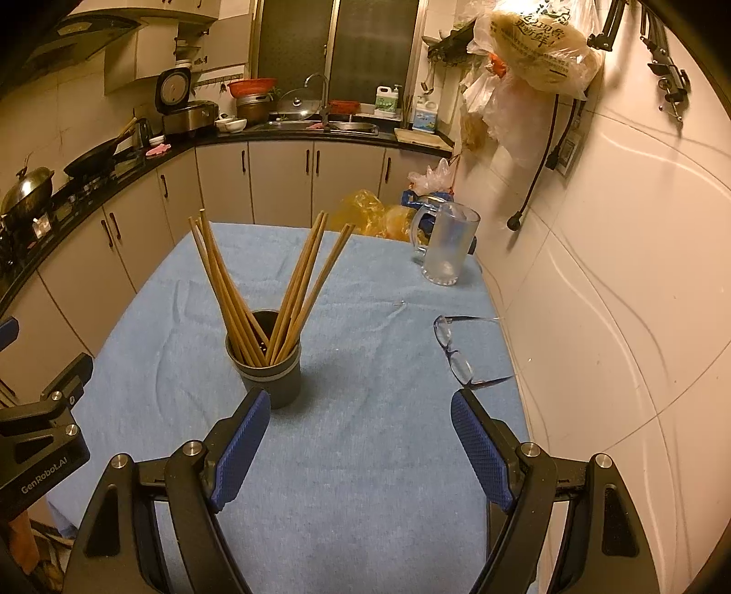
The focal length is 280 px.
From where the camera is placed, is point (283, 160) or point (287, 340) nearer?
point (287, 340)

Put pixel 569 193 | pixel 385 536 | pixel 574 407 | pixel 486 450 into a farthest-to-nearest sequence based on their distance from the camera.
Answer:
pixel 569 193 > pixel 574 407 > pixel 385 536 > pixel 486 450

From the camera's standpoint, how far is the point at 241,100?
4.106ft

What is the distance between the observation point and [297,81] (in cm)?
137.3

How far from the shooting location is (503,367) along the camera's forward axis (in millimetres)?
416

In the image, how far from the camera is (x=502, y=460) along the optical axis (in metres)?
0.07

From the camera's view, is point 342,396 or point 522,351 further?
point 522,351

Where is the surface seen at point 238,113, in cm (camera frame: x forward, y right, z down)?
(131.9, -77.7, -129.1)

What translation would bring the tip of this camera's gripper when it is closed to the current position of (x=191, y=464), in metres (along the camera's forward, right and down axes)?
(-0.064, -0.052, 0.008)

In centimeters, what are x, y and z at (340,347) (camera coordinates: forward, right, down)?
(41.2, -3.0, 4.7)

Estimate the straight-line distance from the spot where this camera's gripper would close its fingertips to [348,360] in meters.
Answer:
0.27

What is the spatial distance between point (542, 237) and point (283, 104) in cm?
182.4

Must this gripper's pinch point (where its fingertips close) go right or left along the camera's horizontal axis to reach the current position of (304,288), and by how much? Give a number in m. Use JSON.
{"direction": "left", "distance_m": 0.058}

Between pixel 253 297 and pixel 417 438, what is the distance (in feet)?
1.12

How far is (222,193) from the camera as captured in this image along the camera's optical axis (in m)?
1.42

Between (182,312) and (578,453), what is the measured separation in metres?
0.73

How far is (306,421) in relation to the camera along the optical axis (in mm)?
327

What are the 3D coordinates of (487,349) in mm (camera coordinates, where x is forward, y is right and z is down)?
(439, 215, 57)

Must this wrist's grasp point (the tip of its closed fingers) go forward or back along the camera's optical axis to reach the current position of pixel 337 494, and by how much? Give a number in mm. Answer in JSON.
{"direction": "forward", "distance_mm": 138}

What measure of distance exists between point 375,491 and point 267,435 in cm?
14.3

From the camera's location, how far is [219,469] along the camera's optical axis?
6.7cm

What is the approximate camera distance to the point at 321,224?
0.26 m

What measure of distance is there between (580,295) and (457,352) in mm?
273

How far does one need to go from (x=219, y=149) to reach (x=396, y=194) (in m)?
1.03

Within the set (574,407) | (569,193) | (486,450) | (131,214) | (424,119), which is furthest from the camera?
(424,119)

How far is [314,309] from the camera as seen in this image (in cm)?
45.6

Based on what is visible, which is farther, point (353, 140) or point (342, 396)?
point (353, 140)
